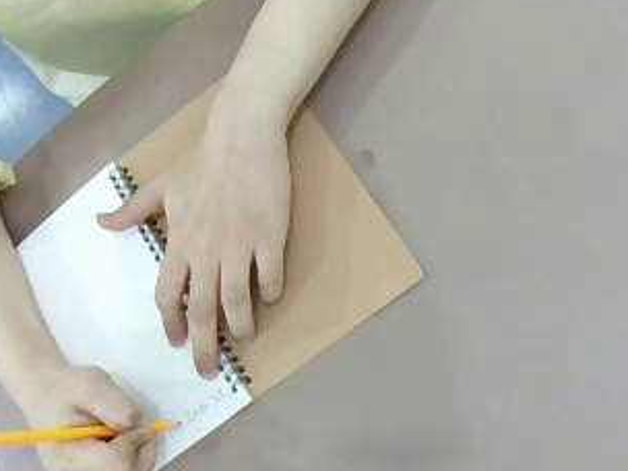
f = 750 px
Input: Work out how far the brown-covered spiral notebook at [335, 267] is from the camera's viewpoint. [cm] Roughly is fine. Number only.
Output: 48
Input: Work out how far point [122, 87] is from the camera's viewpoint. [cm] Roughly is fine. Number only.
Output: 56
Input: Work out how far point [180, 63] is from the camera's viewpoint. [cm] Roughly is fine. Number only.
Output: 55
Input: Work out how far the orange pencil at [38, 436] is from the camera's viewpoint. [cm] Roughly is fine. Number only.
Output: 43
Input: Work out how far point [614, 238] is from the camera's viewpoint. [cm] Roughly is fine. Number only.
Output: 43
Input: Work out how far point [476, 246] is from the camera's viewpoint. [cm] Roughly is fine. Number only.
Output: 46
